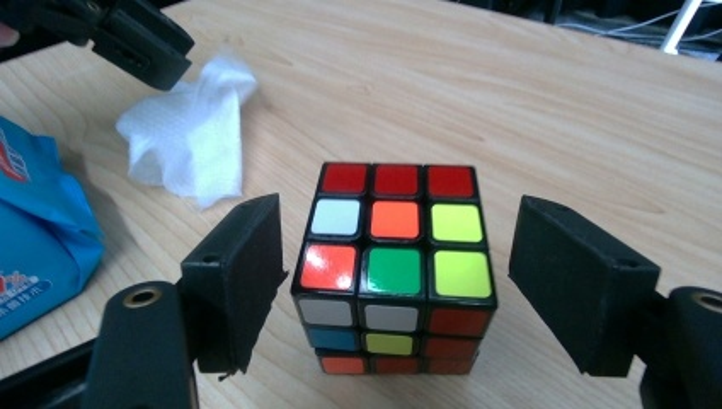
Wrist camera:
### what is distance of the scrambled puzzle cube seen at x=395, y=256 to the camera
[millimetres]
88

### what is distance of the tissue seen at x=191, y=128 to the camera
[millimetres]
221

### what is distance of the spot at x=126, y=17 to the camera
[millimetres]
181

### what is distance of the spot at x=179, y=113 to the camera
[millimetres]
225

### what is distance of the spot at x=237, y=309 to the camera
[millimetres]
71

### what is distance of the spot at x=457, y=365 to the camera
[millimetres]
127

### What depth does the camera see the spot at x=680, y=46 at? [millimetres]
1361

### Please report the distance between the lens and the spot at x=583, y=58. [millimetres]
294

